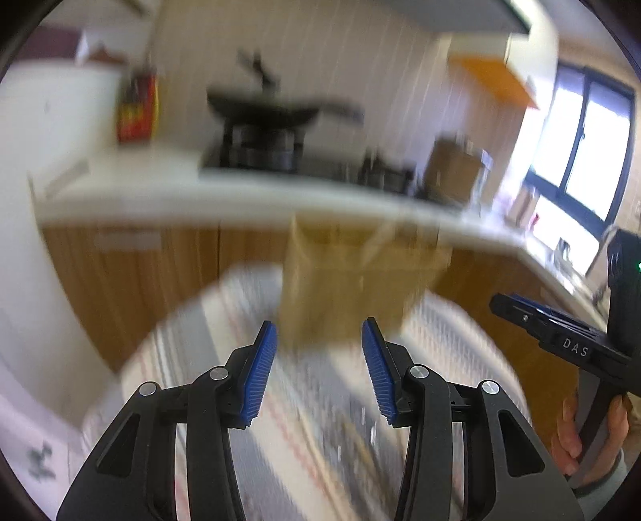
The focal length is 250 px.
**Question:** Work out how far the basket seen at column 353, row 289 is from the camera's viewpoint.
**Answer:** About 0.243 m.

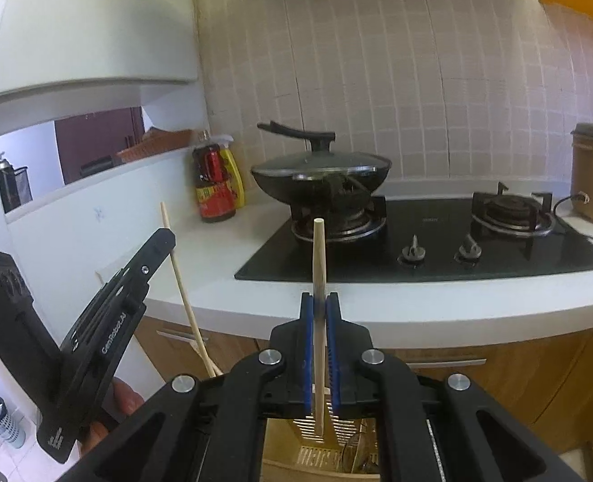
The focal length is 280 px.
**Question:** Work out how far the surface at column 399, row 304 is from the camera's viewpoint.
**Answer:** About 0.346 m.

